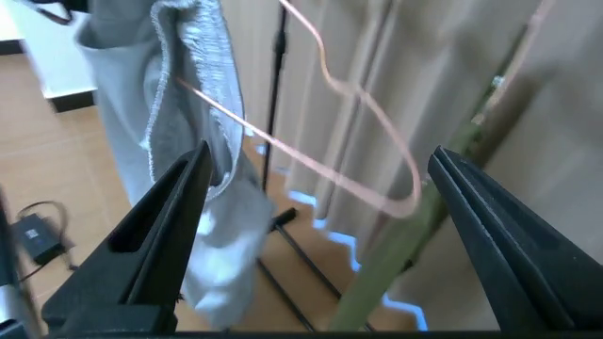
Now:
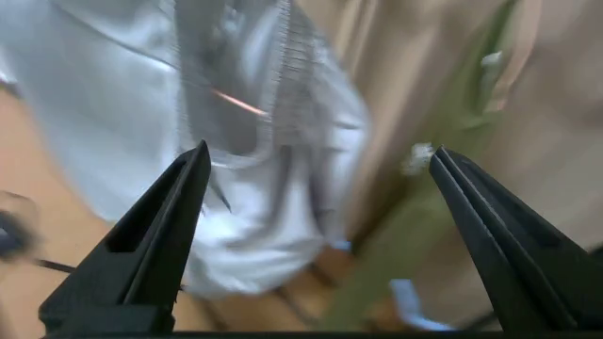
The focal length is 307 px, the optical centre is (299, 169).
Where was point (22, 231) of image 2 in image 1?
[53, 235]
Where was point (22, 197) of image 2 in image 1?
[55, 203]
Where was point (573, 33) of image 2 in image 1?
[586, 57]
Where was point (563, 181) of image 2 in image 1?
[584, 205]
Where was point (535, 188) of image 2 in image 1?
[554, 212]
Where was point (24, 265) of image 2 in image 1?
[52, 267]
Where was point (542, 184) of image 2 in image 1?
[561, 207]
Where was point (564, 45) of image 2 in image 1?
[578, 69]
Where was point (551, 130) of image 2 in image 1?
[569, 152]
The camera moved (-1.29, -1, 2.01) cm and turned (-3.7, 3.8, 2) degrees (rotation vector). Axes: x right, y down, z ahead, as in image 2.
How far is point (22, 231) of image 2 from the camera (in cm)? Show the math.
Match in image 1: (53, 235)
Lens distortion: small
Without the rotation = (53, 235) rotated by (3.7, -3.8, -2) degrees = (24, 227)
Parallax in y = 227 - 231 = -4 px, too small to triangulate
Depth: about 105.0 cm
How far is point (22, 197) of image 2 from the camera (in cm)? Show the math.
Match in image 1: (55, 203)
Lens distortion: small
Without the rotation = (55, 203) rotated by (3.7, -3.8, -2) degrees = (23, 194)
Parallax in y = 194 - 197 = -3 px, too small to triangulate
Depth: about 113.3 cm
